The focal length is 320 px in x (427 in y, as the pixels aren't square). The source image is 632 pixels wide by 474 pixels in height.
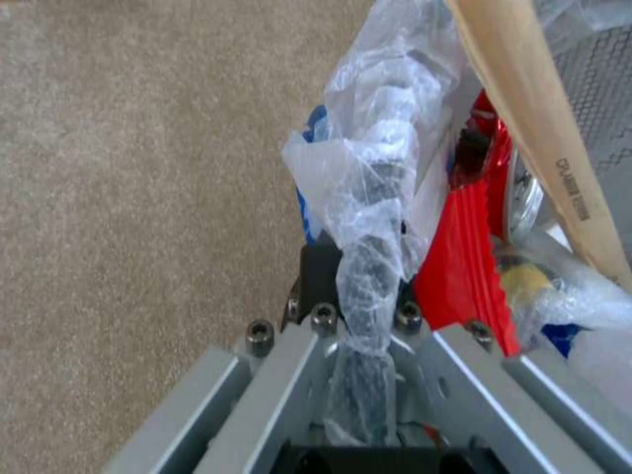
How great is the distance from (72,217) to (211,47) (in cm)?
25.7

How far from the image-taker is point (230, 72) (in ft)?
1.544

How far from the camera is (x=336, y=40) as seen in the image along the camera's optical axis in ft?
1.780

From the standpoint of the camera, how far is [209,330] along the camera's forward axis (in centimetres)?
36.3

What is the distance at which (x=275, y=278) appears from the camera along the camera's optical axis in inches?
15.74

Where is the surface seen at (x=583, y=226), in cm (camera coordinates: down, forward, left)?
(-0.4, 12.2, -10.2)

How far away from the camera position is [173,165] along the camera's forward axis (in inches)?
16.04

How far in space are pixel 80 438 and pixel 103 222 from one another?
0.171m

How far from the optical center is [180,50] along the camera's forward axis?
0.460 meters

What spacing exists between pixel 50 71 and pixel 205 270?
280mm

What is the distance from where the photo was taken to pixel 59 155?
0.377 metres

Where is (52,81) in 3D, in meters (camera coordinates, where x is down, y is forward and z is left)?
(-0.150, 0.400, 0.331)

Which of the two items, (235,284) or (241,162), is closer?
(235,284)

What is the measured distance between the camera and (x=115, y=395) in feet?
1.062

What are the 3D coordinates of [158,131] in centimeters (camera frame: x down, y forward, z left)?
(-10.6, 41.6, 20.5)

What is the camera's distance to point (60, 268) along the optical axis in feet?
1.124

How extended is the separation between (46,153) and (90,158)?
46mm

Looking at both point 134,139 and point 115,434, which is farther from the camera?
point 134,139

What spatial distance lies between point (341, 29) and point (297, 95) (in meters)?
0.144

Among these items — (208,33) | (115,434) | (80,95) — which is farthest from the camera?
(208,33)

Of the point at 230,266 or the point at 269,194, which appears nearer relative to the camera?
the point at 230,266

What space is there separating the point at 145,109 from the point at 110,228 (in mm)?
131

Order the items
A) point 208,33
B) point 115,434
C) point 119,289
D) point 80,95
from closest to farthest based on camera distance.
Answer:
point 115,434
point 119,289
point 80,95
point 208,33
